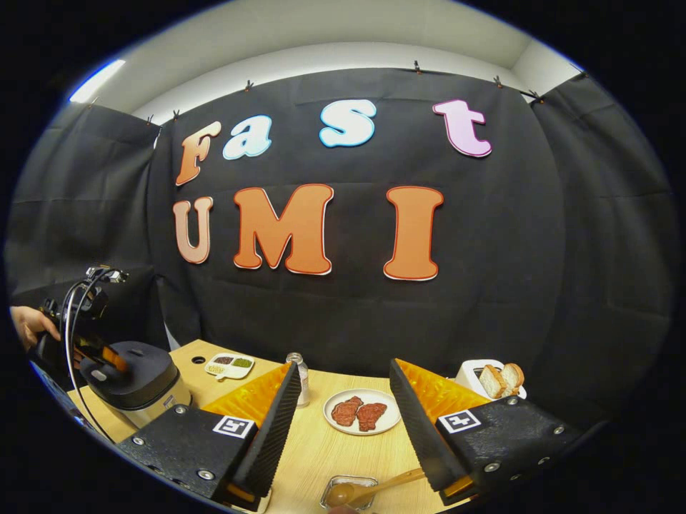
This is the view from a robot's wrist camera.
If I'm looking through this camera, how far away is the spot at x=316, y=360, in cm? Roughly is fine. 70cm.
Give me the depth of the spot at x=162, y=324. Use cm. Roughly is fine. I'd estimate 84cm.
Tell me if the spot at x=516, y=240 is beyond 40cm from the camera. yes
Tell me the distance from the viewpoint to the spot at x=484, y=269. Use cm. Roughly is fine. It's 56cm away.
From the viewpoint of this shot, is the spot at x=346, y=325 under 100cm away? yes
